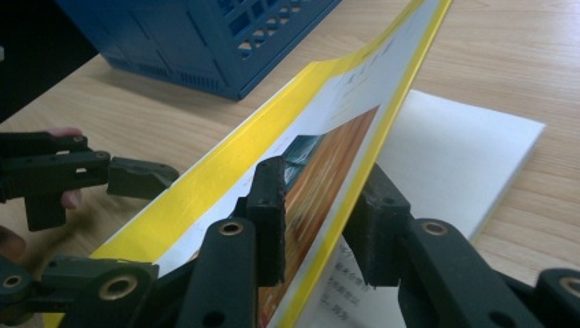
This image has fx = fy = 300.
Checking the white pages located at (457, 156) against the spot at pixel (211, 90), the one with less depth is the white pages located at (457, 156).
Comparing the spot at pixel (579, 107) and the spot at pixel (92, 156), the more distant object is the spot at pixel (92, 156).
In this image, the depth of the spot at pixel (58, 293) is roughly 114mm.
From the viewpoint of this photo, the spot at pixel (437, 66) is 200mm away.
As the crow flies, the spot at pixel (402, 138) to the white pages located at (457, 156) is 30mm.
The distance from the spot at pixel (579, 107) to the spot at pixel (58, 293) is 251mm.
